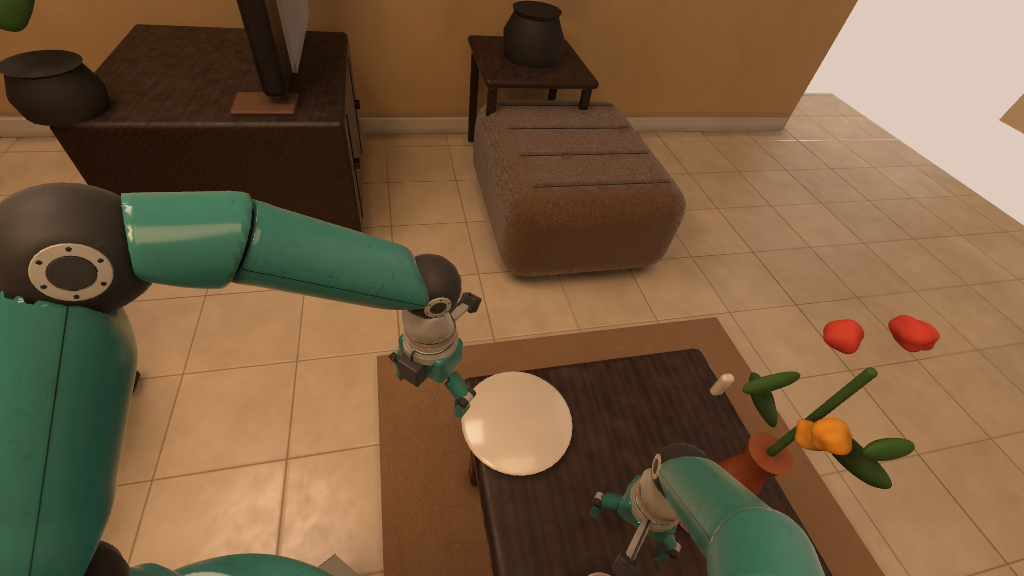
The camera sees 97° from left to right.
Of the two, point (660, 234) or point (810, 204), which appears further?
point (810, 204)

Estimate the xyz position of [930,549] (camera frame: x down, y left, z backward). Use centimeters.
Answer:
(77.8, -124.5, -136.8)

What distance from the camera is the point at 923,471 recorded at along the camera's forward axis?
5.055ft

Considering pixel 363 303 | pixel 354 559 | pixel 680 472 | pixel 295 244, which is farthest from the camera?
pixel 354 559

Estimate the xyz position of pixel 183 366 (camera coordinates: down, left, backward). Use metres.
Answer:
(0.256, 1.071, -1.499)

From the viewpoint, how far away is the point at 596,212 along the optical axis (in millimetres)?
1703

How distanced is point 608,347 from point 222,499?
51.08 inches

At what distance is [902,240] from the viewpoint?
2457mm

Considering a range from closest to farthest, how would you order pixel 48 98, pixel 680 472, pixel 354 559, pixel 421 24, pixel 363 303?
pixel 363 303 < pixel 680 472 < pixel 354 559 < pixel 48 98 < pixel 421 24

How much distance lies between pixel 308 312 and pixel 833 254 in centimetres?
245.3

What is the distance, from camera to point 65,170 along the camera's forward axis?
2.08m

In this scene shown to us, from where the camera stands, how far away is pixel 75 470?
1.119 feet

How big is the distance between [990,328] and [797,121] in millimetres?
1896

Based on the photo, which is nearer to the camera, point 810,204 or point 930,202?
point 810,204

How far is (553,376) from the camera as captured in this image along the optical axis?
3.495ft

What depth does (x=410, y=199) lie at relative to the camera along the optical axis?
2223mm

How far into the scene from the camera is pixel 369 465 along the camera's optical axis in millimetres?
1351

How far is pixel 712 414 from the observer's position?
3.425 feet

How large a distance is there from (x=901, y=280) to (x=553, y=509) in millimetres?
2304

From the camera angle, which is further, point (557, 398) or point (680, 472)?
point (557, 398)

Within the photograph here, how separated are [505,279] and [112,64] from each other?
1.65 metres

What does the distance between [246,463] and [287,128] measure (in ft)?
3.51

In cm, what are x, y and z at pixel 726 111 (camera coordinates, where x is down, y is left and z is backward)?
(-115.3, -140.2, -300.5)
